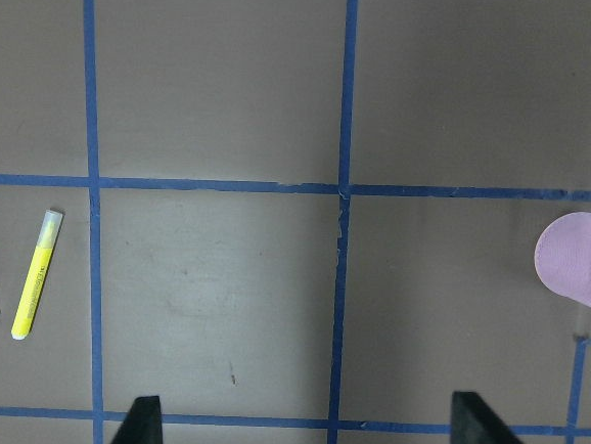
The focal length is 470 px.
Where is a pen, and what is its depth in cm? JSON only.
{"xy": [51, 224], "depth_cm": 45.8}
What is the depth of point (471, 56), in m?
0.434
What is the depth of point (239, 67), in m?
0.440
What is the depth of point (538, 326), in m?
0.466
